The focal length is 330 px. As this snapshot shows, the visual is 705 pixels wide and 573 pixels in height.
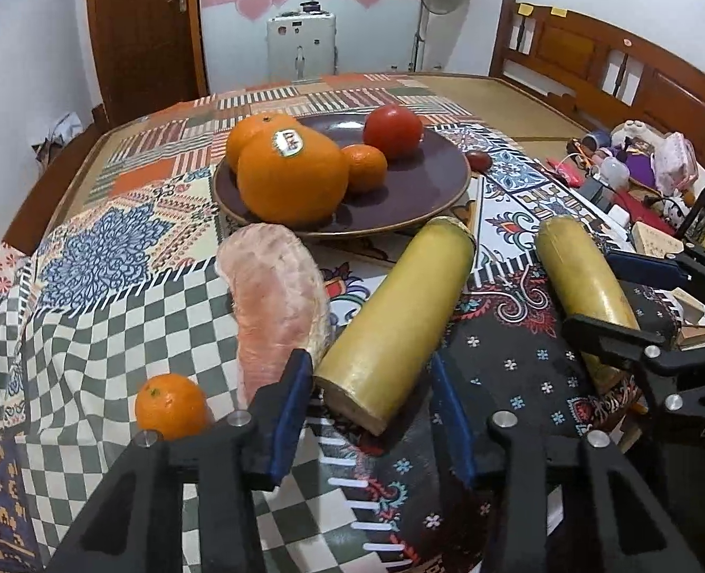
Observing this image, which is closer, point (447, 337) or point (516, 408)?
point (516, 408)

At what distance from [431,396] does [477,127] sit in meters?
0.344

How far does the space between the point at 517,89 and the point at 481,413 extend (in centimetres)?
168.5

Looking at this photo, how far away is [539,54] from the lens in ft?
3.389

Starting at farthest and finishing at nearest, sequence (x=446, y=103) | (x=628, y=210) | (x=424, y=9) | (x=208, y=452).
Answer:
(x=424, y=9)
(x=446, y=103)
(x=628, y=210)
(x=208, y=452)

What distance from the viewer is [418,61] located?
176.4 cm

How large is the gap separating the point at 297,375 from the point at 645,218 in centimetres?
84.8

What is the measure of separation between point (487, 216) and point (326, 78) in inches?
47.09

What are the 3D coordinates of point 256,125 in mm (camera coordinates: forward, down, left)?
(206, -115, 71)

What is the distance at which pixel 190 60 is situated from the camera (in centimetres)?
180.0

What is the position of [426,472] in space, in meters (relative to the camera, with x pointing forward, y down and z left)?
(0.112, 0.075, -0.028)

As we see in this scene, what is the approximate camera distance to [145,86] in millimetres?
1799

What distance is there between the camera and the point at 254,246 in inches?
6.13

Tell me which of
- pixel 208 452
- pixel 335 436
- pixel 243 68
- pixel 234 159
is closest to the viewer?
pixel 208 452

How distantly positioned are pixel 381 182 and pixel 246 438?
186 millimetres

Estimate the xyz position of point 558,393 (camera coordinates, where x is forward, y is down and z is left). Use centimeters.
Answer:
(12.9, 5.4, -9.9)

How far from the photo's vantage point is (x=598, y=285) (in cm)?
13.9

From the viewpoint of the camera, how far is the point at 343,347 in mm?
120

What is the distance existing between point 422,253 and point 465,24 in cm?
209.3

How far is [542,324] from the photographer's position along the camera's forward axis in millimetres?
157

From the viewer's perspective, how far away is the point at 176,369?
145 millimetres

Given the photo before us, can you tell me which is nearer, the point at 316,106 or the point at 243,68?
the point at 316,106

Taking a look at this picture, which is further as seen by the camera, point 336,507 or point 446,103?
point 446,103
